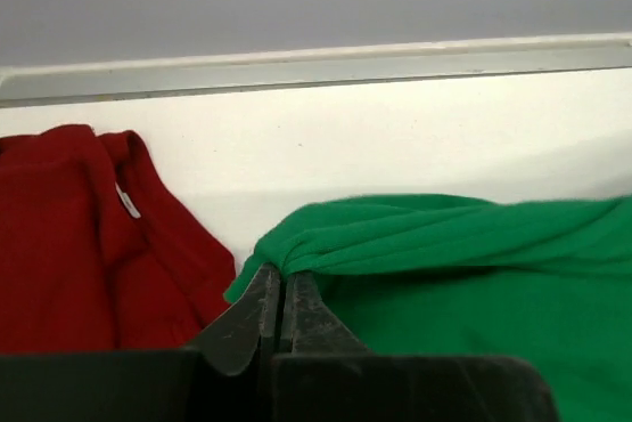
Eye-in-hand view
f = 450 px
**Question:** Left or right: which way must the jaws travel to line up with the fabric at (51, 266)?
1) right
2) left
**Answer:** 2)

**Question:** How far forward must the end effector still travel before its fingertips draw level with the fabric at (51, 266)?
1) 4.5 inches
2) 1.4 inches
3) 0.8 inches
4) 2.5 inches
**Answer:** 4)

